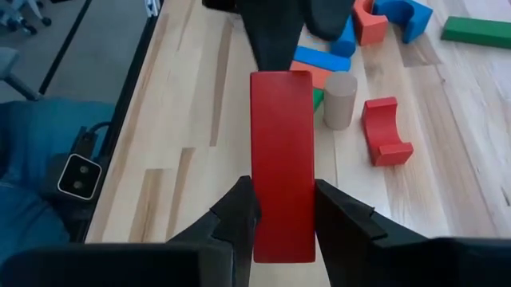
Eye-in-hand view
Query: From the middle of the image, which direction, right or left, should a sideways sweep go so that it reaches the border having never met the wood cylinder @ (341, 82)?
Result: Left
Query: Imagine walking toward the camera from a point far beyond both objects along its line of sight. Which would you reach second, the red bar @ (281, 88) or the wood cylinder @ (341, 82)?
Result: The red bar
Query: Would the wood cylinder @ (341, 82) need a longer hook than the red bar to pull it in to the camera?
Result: Yes
